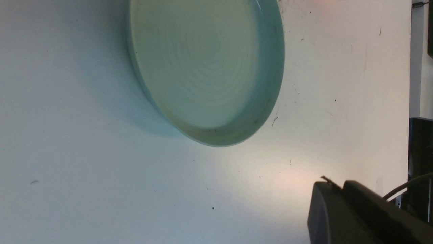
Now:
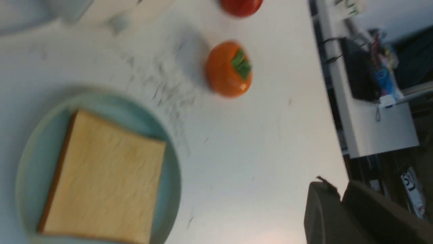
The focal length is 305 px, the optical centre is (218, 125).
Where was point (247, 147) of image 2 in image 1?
[333, 66]
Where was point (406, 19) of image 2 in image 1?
out of view
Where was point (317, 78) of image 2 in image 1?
[407, 17]
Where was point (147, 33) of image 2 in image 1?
out of view
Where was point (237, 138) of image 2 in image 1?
[327, 52]
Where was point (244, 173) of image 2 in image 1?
[324, 94]
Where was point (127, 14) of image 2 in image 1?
out of view
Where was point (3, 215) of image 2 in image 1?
[90, 44]
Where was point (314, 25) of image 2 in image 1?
out of view
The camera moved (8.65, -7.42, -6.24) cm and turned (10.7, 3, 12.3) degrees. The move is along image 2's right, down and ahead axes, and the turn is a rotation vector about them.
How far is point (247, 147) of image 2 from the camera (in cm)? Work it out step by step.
Same point in image 1: (333, 66)
Lens distortion: small
With the camera's turn undone = (333, 66) rotated by (-10.7, -3, -12.3) degrees = (304, 103)
Shift in x = 304 − 247 = 57 px
Pixels from centre = 304 − 218 = 86 px
Depth = (focal length × move right − pixels from centre × move ahead) ÷ shift = (305 × 8.65 − 86 × (-6.24)) ÷ 57 = (2638.25 − (-536.64)) ÷ 57 = 3174.89 ÷ 57 = 55.7 cm
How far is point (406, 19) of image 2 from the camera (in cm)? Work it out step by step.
Same point in image 1: out of view, so can't triangulate
Depth ≈ 135.5 cm
